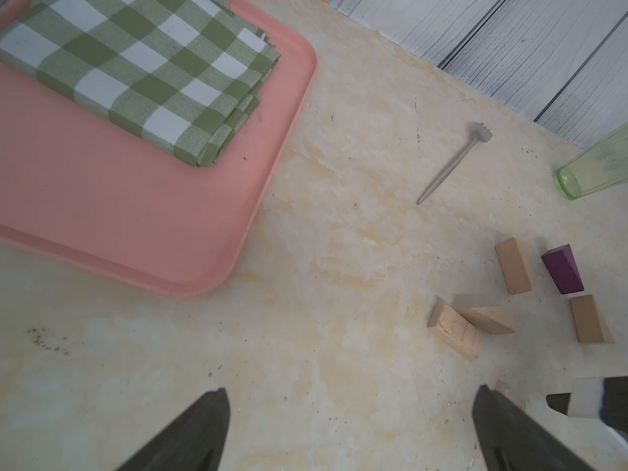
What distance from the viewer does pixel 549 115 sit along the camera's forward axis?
21.09 inches

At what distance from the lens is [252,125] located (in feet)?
0.881

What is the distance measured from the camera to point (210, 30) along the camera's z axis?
272 millimetres

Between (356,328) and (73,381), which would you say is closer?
(73,381)

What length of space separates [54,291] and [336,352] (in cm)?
20.2

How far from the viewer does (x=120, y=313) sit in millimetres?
194

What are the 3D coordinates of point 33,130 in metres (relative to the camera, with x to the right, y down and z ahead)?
(-0.200, -0.071, 0.213)

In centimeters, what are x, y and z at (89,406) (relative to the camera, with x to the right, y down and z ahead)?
(-13.8, 9.9, 17.4)

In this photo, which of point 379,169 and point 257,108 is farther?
point 379,169

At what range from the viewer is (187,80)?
24.5cm

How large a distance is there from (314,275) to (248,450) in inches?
5.09

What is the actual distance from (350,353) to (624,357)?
0.440 meters

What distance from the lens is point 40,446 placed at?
16.4 centimetres

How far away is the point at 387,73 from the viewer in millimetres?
365

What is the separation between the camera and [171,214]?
22.1cm

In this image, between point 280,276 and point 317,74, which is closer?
point 280,276

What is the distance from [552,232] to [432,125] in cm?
24.6
